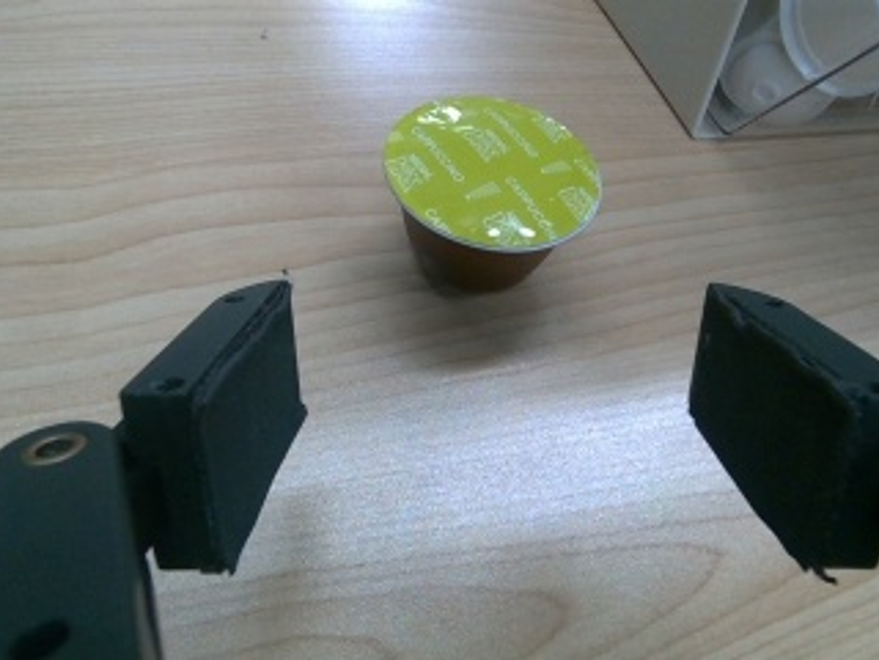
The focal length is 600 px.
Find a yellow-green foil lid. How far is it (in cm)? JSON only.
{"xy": [493, 171], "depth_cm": 14.3}
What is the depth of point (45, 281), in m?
0.151
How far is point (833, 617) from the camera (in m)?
0.132
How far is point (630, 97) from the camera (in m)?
0.232
